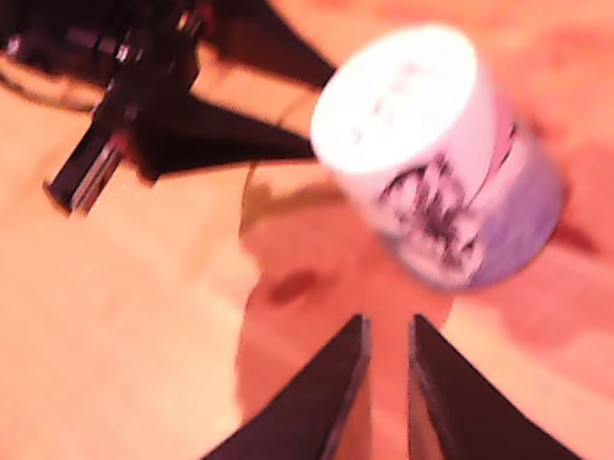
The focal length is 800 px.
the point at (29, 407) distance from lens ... 0.449 m
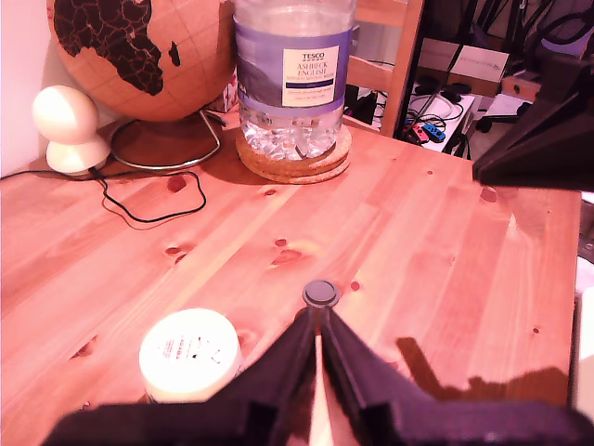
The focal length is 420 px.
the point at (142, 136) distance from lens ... 0.715 m
